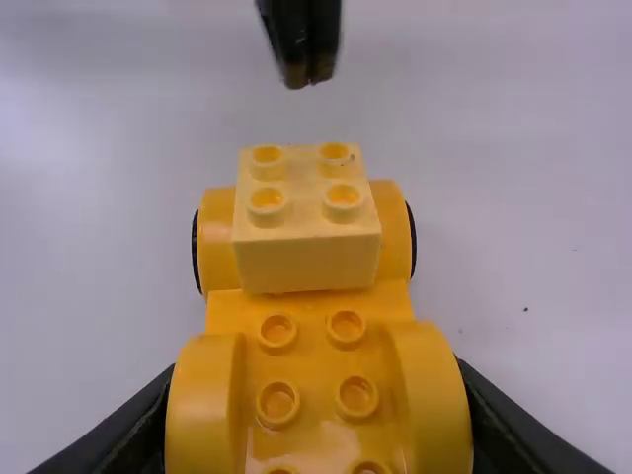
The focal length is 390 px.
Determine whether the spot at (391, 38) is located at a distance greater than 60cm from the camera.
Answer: Nope.
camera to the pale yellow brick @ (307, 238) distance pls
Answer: I'd say 8.4cm.
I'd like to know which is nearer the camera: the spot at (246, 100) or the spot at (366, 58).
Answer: The spot at (246, 100).
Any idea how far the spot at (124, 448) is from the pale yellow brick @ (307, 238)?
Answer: It's about 5.0cm.
